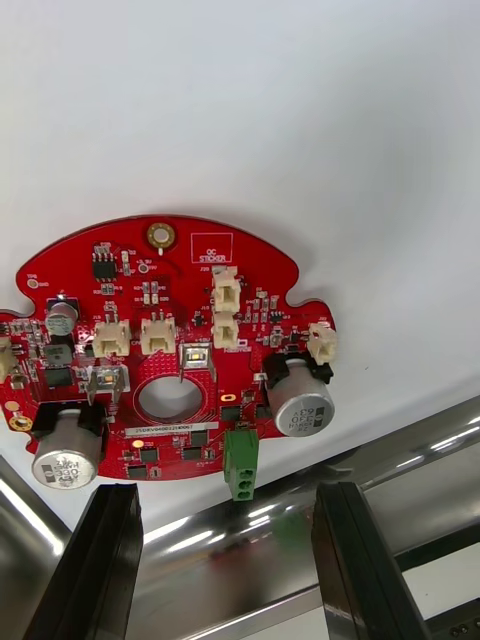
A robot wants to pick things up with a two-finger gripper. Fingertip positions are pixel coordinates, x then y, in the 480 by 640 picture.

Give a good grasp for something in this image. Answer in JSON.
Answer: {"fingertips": [[187, 456], [283, 452]]}

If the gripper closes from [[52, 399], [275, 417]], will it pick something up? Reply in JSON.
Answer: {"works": false, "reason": "finger_hits_object"}

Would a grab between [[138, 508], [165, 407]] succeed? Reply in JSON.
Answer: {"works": false, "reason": "misses"}

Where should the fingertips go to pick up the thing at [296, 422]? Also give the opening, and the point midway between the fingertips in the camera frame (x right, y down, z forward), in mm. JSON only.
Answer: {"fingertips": [[194, 372], [380, 383]], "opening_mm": 56, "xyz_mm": [18, 19, 110]}

